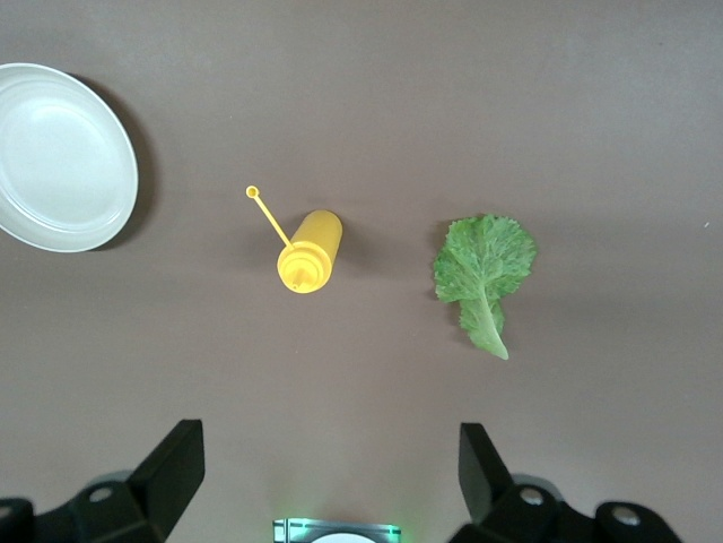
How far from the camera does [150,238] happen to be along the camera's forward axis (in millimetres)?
522

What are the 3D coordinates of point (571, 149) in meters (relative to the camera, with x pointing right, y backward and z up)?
(0.227, -0.478, 0.136)

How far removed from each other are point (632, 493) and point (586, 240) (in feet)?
1.322

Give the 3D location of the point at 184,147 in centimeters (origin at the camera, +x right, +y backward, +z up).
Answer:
(-20.1, -48.7, 14.1)

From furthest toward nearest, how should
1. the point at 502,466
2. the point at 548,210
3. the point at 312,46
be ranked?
1. the point at 548,210
2. the point at 312,46
3. the point at 502,466

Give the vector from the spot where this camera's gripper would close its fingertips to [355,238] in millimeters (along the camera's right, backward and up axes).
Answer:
(0, -354, 102)

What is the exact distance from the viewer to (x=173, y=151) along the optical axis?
0.488 metres

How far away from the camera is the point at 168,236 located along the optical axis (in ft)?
1.712

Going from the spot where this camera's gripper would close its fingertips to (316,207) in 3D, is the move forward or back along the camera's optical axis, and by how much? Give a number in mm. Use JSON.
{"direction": "forward", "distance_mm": 342}

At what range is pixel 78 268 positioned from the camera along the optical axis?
53.8 cm

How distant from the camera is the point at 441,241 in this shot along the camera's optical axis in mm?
517

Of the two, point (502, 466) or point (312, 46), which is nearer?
point (502, 466)

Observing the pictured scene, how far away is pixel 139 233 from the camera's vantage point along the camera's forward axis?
1.709 feet

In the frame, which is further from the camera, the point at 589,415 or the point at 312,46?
the point at 589,415

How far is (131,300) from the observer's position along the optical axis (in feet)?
1.805

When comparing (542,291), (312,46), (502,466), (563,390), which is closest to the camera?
(502,466)

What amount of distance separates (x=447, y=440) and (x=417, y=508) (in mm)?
132

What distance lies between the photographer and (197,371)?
58.2cm

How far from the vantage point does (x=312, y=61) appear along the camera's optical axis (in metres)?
0.454

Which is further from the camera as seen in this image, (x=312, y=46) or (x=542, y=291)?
(x=542, y=291)

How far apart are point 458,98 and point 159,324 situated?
452 millimetres

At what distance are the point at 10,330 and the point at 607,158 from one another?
76.6 centimetres

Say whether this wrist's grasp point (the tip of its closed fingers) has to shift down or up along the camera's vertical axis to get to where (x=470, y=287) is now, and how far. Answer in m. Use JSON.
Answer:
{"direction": "up", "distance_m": 0.043}

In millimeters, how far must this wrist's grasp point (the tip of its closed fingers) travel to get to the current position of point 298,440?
492

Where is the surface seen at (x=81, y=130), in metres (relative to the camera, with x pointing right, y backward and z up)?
(-0.311, -0.477, 0.157)

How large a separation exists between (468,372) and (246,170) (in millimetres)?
374

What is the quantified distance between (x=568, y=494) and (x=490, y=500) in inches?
25.41
